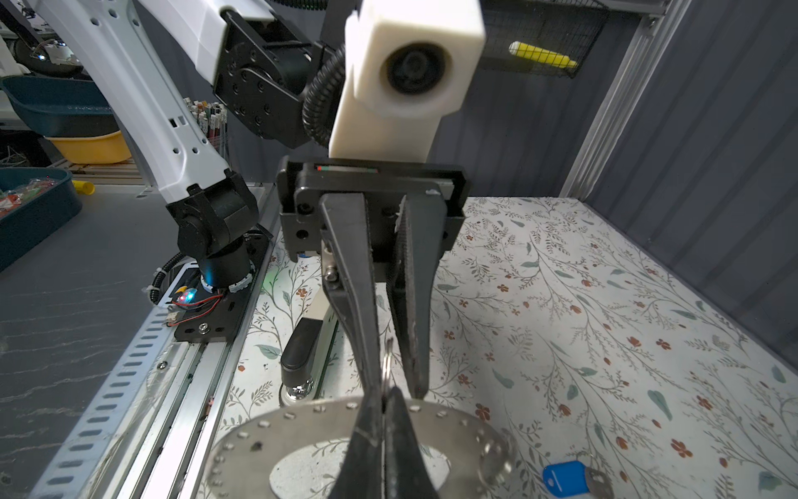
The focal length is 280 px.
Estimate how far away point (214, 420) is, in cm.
28.0
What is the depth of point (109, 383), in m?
0.298
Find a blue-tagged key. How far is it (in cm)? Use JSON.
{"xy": [569, 479], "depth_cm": 25.7}
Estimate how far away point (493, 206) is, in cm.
65.4
